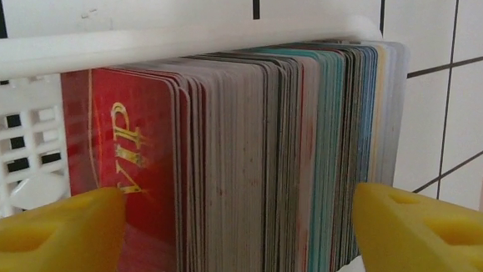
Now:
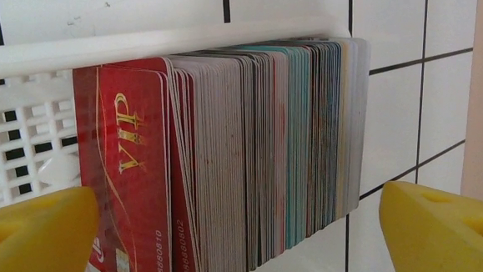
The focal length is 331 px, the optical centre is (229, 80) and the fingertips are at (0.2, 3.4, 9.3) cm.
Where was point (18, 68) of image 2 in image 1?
[24, 67]
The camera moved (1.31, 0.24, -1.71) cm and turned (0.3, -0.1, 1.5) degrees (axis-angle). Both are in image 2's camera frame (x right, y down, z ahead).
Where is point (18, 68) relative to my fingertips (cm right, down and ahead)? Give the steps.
In image 1: (24, 67)
Lens distortion: small
Corrected for the turn = (24, 67) rotated by (-0.3, 0.1, -1.5) degrees = (25, 74)
Parallax in x = 25 - 18 = 7 px, too small to triangulate
Depth by eye ~ 9.9 cm
Right of the camera = (x - centre x) * depth / focal length = (18 - 229) * 9.9 / 331 = -6.3 cm
Down from the camera = (y - centre y) * depth / focal length = (68 - 80) * 9.9 / 331 = -0.4 cm
Offset = (right, down, depth) - fingertips = (-6.3, -0.4, 9.9) - (0.2, 3.4, 9.3) = (-6.5, -3.8, 0.6) cm
Between the fingers? no
